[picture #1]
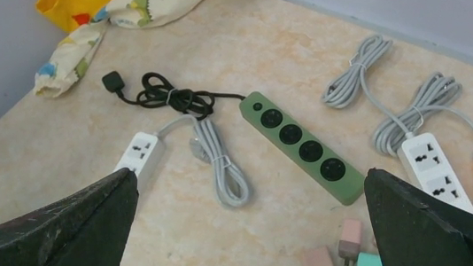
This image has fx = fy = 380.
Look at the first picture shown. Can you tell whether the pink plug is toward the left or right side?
right
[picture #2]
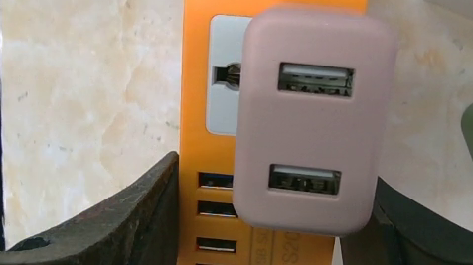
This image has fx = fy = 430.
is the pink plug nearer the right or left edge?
right
